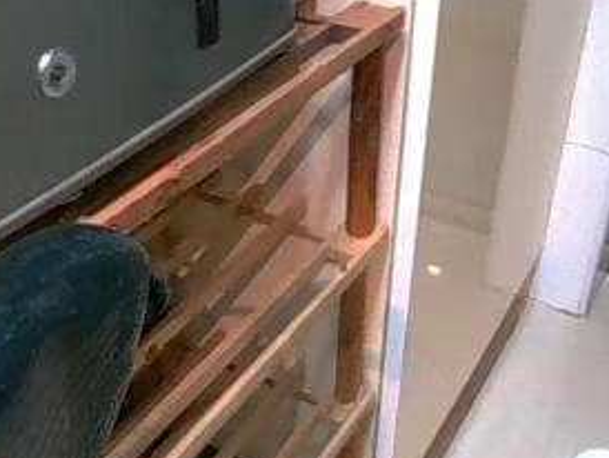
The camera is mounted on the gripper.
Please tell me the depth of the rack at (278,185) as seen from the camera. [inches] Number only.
25.3
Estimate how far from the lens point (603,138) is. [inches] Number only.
43.1
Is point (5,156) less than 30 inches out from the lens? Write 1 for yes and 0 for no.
1
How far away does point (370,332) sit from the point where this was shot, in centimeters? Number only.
75.7
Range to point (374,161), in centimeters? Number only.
65.2
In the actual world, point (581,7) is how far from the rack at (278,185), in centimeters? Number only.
50.6
